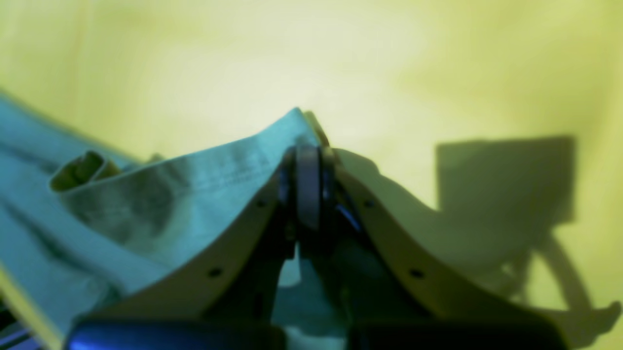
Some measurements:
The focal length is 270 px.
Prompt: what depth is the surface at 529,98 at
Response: About 10.4 centimetres.

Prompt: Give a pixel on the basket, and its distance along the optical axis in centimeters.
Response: I can't spot any basket.

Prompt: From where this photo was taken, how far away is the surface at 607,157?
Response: About 9.9 centimetres.

